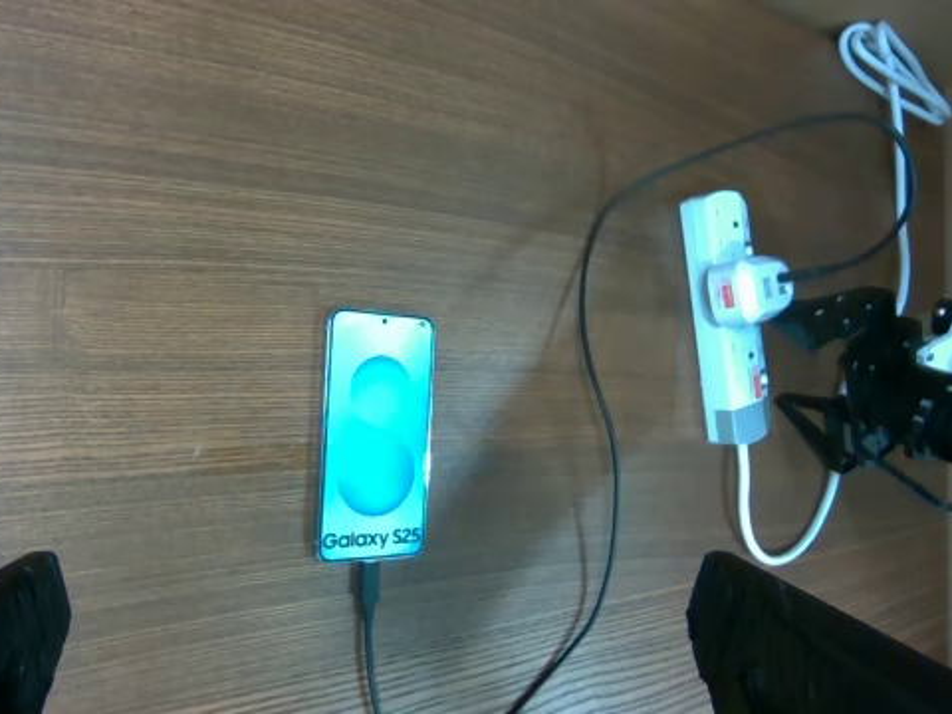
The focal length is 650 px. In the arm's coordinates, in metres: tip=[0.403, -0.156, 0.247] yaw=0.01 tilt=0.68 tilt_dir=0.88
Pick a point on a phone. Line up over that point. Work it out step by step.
Phone: pixel (379, 346)
Spot straight below the gripper: (142, 442)
Gap right in the picture ≈ 0.131 m
Gap up in the picture ≈ 0.054 m
Picture right, in the arm's axes = (cos(yaw), sin(yaw)) = (cos(0.01), sin(0.01)) = (1.000, 0.010)
Picture up, in the arm's axes = (-sin(yaw), cos(yaw)) = (-0.010, 1.000)
Move = gap right × picture right + gap up × picture up = 0.131 × (1.000, 0.010) + 0.054 × (-0.010, 1.000) = (0.130, 0.055) m
Goal = tip + move = (0.403, -0.156) + (0.130, 0.055) = (0.533, -0.101) m
Distance to move = √(0.130² + 0.055²) = 0.141 m
Lined up before the move (within 0.02 m)? 0.141 ≥ 0.02, so no
